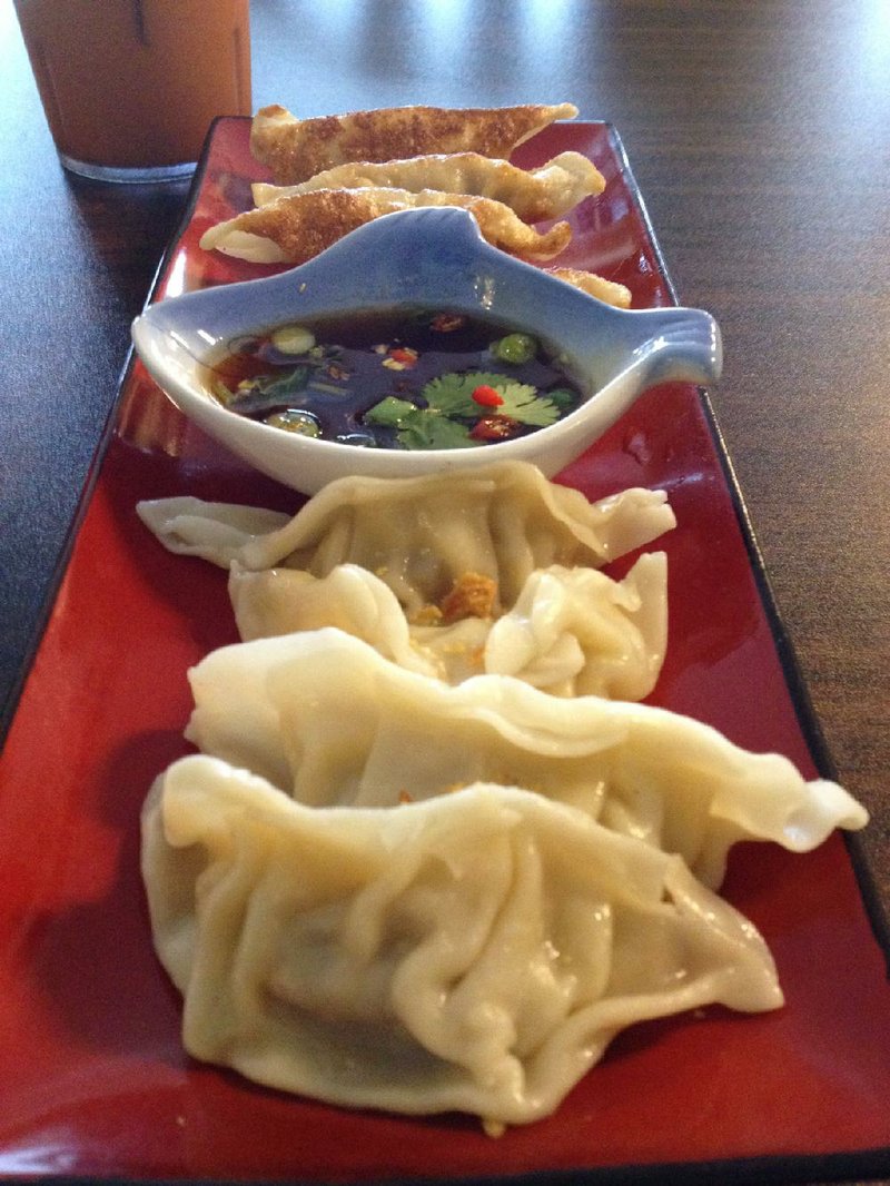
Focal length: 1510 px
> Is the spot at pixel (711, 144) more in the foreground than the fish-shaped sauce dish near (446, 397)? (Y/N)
N
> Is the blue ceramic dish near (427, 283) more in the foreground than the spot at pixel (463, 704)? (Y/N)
N
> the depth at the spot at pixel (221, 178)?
38.6 cm, roughly.
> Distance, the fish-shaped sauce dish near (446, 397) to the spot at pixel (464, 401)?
It's about 0.4 cm.
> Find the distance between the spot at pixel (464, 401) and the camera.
28.7 cm.
